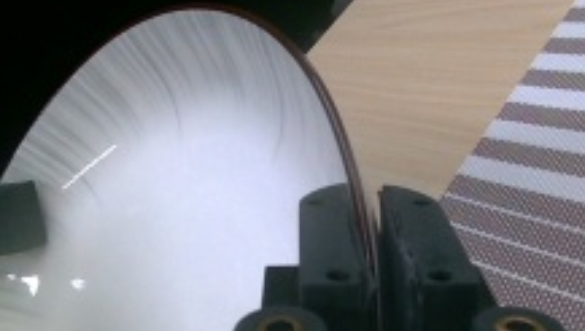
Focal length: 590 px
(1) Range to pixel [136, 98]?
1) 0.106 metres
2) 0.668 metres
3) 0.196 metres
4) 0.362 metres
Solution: 3) 0.196 metres
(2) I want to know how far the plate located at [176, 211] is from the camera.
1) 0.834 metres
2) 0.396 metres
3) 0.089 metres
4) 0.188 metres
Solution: 4) 0.188 metres
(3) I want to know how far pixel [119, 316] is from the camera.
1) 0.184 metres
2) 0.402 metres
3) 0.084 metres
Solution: 1) 0.184 metres
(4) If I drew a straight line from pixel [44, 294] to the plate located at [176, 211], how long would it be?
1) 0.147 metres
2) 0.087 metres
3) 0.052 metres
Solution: 3) 0.052 metres
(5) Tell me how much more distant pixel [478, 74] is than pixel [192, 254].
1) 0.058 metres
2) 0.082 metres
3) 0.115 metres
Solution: 3) 0.115 metres
